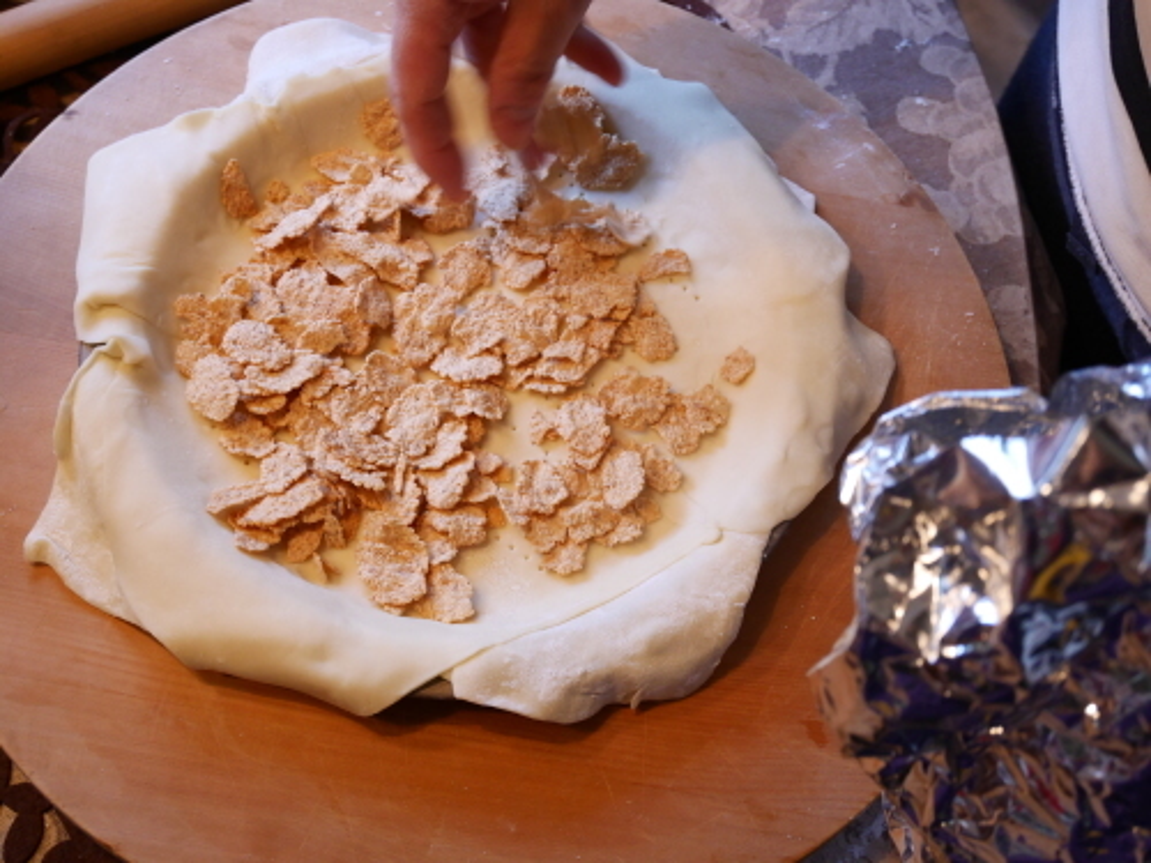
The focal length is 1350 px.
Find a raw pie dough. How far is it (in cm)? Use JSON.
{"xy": [516, 601], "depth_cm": 53.6}
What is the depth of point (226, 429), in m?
0.55
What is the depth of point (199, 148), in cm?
59.2
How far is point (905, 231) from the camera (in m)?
0.64
